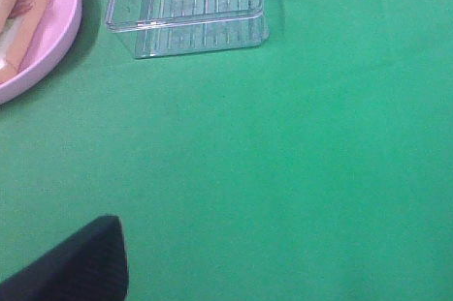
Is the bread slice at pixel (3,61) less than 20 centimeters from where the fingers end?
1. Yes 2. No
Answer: 2. No
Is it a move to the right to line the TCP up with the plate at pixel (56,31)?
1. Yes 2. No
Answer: 2. No
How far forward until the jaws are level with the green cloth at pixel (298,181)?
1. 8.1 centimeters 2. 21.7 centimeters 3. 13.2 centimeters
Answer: 2. 21.7 centimeters
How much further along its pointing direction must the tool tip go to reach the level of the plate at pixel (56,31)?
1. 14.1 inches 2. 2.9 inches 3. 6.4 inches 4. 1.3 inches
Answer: 1. 14.1 inches
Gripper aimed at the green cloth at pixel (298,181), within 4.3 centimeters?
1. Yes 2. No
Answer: 2. No
